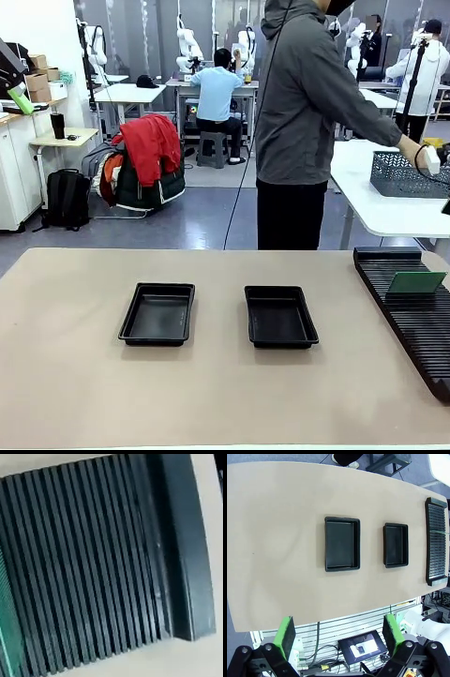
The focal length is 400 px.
### Looking at this photo, what's the depth of point (182, 581) in mm? No need to be exact. Don't use digits.
Three hundred fifty-four millimetres.

### In this picture, how far from the camera is point (48, 529) in mm? No need to be exact. Don't use digits.
Three hundred twenty-four millimetres.

### Which one is closer to the lens, point (131, 557) or point (174, 651), in this image?
Point (131, 557).

### Can you tell how far point (1, 567) is from the camera in mm? No need to be exact. Don't use digits.
Three hundred five millimetres.

